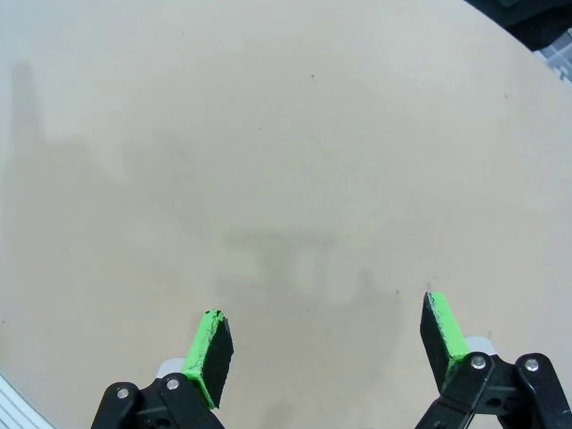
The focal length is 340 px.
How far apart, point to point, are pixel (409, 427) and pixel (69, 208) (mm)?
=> 346
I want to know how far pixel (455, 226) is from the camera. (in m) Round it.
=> 0.26
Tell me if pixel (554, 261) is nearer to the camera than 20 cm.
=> No.
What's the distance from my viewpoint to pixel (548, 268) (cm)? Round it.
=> 26
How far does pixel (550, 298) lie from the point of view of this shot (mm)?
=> 259
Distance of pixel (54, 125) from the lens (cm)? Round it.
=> 26
